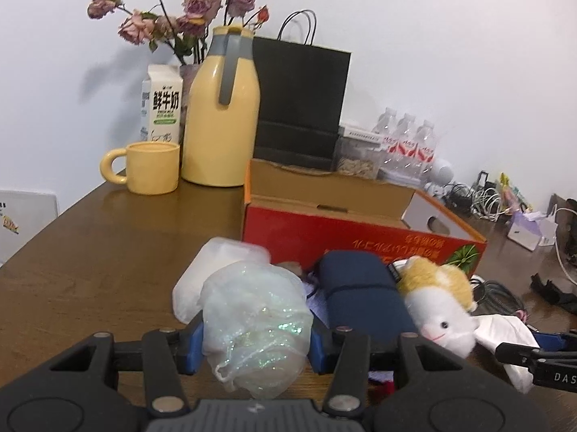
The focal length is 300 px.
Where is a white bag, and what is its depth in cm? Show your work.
Position in the image: (257, 317)
Edge pixels: (204, 323), (310, 336)
Apparent size = √((310 − 204)² + (336 − 323)²) = 107 px
Actual size ≈ 4.7 cm
Depth = focal length × actual size / apparent size = 300 × 4.7 / 107 = 13.2 cm
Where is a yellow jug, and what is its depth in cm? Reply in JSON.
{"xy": [223, 94], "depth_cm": 45.9}
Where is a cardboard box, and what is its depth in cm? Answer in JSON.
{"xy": [302, 216], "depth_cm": 29.1}
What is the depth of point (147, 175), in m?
0.464
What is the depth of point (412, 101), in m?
0.695
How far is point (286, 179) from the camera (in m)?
0.504
